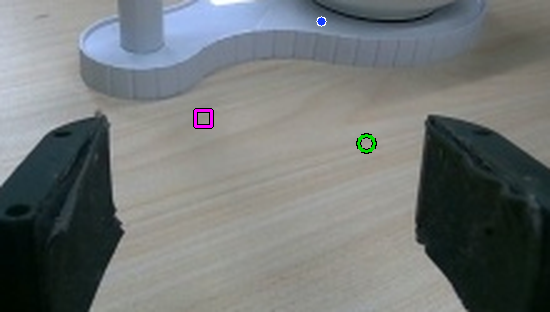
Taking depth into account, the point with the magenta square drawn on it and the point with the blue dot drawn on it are 3.6 inches apart.
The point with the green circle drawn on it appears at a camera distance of 8.6 inches.
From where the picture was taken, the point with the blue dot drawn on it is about 10.8 inches away.
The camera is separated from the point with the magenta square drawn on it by 8.7 inches.
